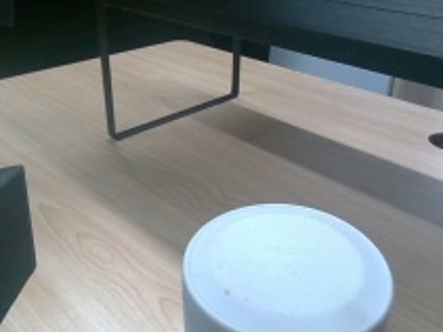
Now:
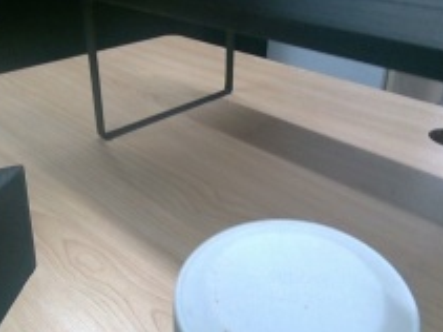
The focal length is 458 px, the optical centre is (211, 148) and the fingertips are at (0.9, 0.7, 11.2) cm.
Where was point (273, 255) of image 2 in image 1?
[268, 231]
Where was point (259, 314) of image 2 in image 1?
[254, 277]
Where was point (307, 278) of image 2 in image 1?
[297, 250]
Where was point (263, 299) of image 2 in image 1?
[258, 266]
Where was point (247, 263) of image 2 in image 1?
[245, 237]
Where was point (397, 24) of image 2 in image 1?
[391, 31]
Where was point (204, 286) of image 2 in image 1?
[209, 256]
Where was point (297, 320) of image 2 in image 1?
[287, 283]
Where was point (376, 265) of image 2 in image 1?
[359, 243]
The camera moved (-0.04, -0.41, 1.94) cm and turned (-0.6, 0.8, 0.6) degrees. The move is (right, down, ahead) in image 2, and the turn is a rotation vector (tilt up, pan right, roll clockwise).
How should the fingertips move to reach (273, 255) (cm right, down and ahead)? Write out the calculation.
In image 1: (268, 231)
Lens distortion: small
Corrected for the turn = (268, 231) rotated by (0.6, -0.8, -0.6) degrees = (262, 225)
Parallax in y = 225 - 255 = -30 px
Pixels from centre = 225 - 148 = 77 px
Depth = (focal length * move down - pixels from centre * move ahead) / parallax = (458 * (-0.41) - 77 * 1.94) / (-30) = (-187.78 - 149.38) / (-30) = -337.16 / (-30) = 11.2 cm
Right of the camera = (x - centre x) * depth / focal length = (273 - 211) * 11.2 / 458 = 1.5 cm
Down from the camera = (y - centre y) * depth / focal length = (255 - 148) * 11.2 / 458 = 2.6 cm
From the fingertips = (right, down, depth) - fingertips = (1.5, 2.6, 11.2) - (0.9, 0.7, 11.2) = (0.6, 1.9, 0.0) cm
Is that point where the fingertips would close? no
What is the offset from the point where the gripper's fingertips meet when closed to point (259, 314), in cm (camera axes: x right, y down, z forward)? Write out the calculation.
In image 1: (254, 277)
Lens distortion: small
Corrected for the turn = (254, 277) rotated by (0.6, -0.8, -0.6) degrees = (249, 271)
Parallax in y = 271 - 314 = -43 px
Pixels from centre = 271 - 148 = 123 px
Depth = (focal length * move down - pixels from centre * move ahead) / parallax = (458 * (-0.41) - 123 * 1.94) / (-43) = (-187.78 - 238.62) / (-43) = -426.4 / (-43) = 9.9 cm
Right of the camera = (x - centre x) * depth / focal length = (259 - 211) * 9.9 / 458 = 1.0 cm
Down from the camera = (y - centre y) * depth / focal length = (314 - 148) * 9.9 / 458 = 3.6 cm
From the fingertips = (right, down, depth) - fingertips = (1.0, 3.6, 9.9) - (0.9, 0.7, 11.2) = (0.1, 2.9, -1.3) cm
Is that point where the fingertips would close? no
